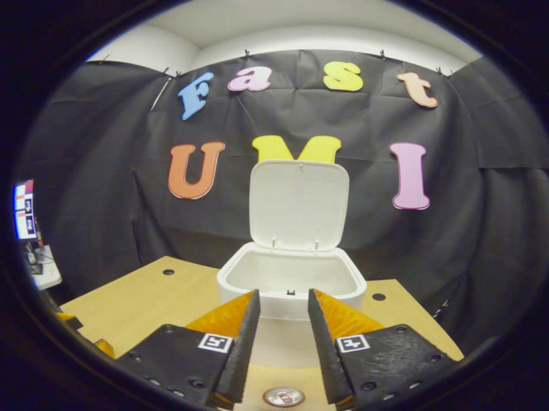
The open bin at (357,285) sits 20.2 cm from the camera.
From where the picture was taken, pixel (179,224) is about 78.3 cm away.
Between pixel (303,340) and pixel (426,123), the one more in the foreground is pixel (303,340).
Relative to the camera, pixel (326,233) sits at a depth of 35.2 cm.
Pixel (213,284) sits 61.0 cm from the camera.
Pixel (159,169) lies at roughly 80.5 cm from the camera.
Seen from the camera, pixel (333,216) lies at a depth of 34.3 cm.
